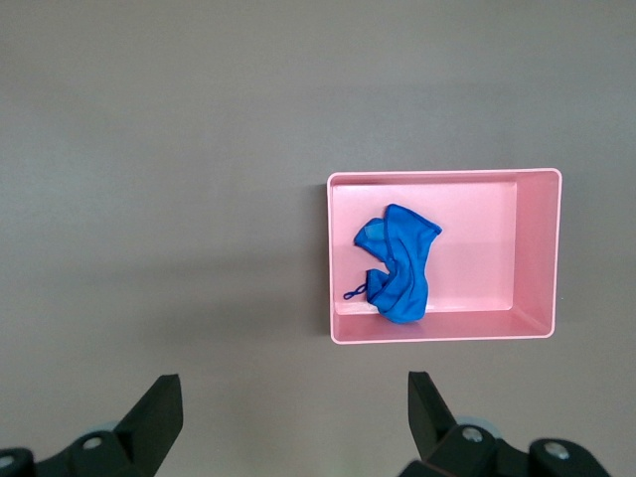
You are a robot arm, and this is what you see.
(1) In this photo, does point (147,395) lie less than 90 millimeters from the point the shot was taken from? Return a boolean.
Solution: False
(2) In this photo, does point (175,85) lie less than 320 millimeters from the point the shot was taken from? Return a boolean.
Solution: False
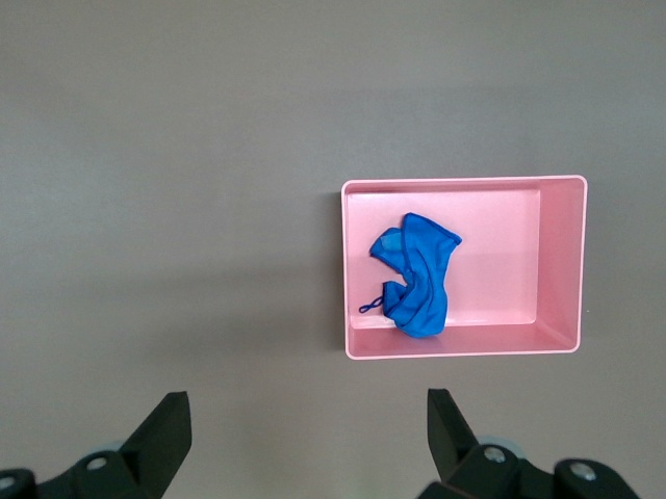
(3) In this photo, does point (363,174) lie less than 1000 millimeters from the point the shot was taken from? Return a boolean.
Solution: True
(4) In this photo, does point (253,327) lie less than 1000 millimeters from the point the shot was taken from? Return a boolean.
Solution: True
